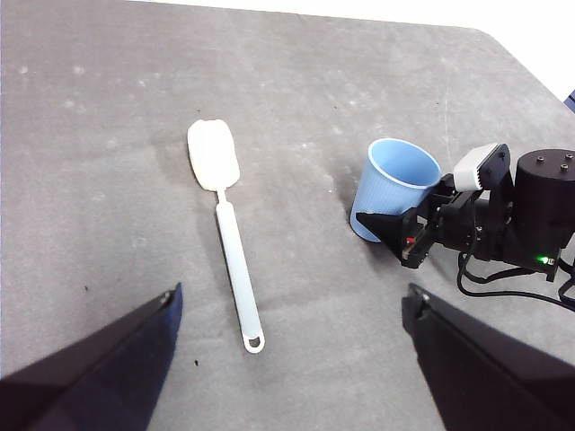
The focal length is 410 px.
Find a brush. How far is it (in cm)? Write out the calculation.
Location: (230, 251)
Edge pixels: (204, 120), (256, 353)
Span in the image = sqrt((256 - 204)^2 + (353 - 120)^2) = 239 px
Physical span: about 26.7 cm
Distance = focal length * physical span / span in the image = 410 * 26.7 / 239 = 45.8 cm
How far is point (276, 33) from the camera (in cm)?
75.9
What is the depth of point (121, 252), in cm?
41.0
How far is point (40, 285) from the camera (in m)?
0.369
